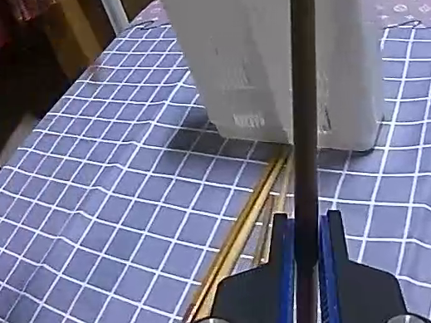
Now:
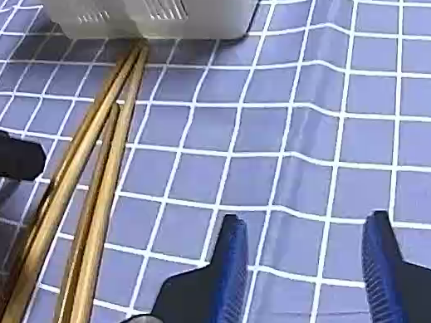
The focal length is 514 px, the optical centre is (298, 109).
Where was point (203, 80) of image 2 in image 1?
[342, 182]
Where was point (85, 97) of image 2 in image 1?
[243, 187]
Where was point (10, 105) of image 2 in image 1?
[172, 186]
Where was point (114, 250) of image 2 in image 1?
hidden
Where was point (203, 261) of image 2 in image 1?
hidden
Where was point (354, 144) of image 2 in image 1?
out of view
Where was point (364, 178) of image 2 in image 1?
out of view
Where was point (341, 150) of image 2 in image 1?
out of view
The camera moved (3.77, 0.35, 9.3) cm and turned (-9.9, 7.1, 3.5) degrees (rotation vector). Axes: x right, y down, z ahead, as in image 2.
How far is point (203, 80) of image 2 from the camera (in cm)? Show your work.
Match in image 1: (342, 182)
Lens distortion: small
Without the rotation = (342, 182) rotated by (9.9, -7.1, -3.5) degrees = (280, 92)
Parallax in x = 280 - 203 = 77 px
Pixels from centre = 280 - 298 = -18 px
Depth = (focal length * move right - pixels from centre * move ahead) / parallax = (514 * 3.77 - (-18) * 9.3) / 77 = (1937.78 - (-167.4)) / 77 = 2105.18 / 77 = 27.3 cm
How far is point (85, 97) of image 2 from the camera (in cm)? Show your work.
Match in image 1: (243, 187)
Lens distortion: too large to triangulate
Depth by eye ≈ 28.1 cm
